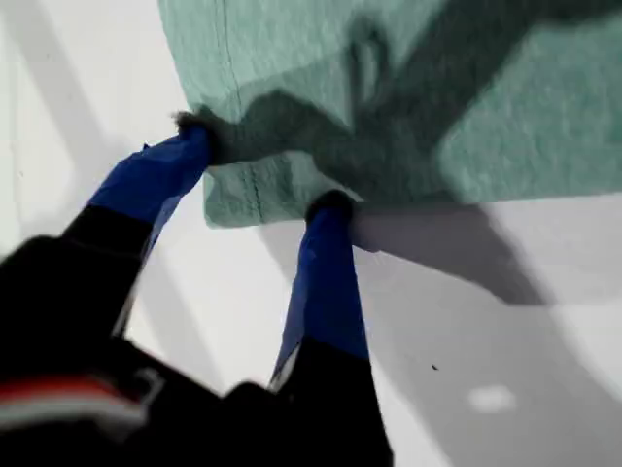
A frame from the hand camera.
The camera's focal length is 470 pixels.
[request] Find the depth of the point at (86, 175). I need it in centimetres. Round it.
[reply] 22
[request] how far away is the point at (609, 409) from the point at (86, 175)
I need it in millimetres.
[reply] 214
